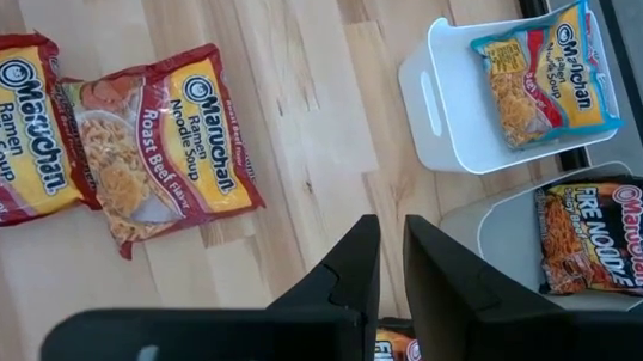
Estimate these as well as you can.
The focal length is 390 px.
If pixel rows were numbered from the bottom of the photo upward, which of the dark packet seen at (602,234) or the blue-yellow packet seen at (549,67) would sit on a lower-numbered row?
the dark packet

If the robot's rightward approach in the camera view was meant to end in line with the blue-yellow packet seen at (549,67), which error did it make, stopped short or overshot?
stopped short

